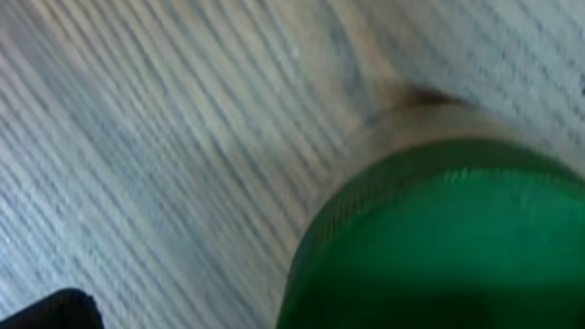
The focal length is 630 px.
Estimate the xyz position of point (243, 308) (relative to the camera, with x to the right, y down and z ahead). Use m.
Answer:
(-0.013, 0.041, 0.191)

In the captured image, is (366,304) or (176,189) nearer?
(366,304)

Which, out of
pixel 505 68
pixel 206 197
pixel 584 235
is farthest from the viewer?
pixel 206 197

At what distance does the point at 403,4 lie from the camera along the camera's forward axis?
167 mm

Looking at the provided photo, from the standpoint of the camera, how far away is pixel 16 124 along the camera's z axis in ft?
0.623

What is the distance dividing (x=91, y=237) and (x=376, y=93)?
0.299ft

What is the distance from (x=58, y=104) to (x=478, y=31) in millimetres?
119

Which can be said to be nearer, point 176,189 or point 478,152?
point 478,152

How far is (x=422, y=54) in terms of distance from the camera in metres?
0.169

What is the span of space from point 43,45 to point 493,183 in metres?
0.141

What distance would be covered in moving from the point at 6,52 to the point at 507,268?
0.502 ft

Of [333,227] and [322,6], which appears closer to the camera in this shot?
[333,227]

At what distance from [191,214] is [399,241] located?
0.345 ft

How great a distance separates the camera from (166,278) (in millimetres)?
193

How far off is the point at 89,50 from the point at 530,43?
12.3 cm

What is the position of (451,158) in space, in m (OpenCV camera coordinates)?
(0.025, -0.001, 0.095)

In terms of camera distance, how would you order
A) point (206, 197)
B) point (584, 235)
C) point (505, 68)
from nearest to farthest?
point (584, 235) → point (505, 68) → point (206, 197)

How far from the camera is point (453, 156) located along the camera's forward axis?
9.5 centimetres

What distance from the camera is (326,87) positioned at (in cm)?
17.5

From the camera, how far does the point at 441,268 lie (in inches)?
3.62

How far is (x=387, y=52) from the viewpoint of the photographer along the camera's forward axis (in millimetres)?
170

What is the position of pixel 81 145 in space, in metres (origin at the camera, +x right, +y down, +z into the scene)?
(-0.058, -0.006, 0.189)

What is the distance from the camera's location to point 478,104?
170 mm
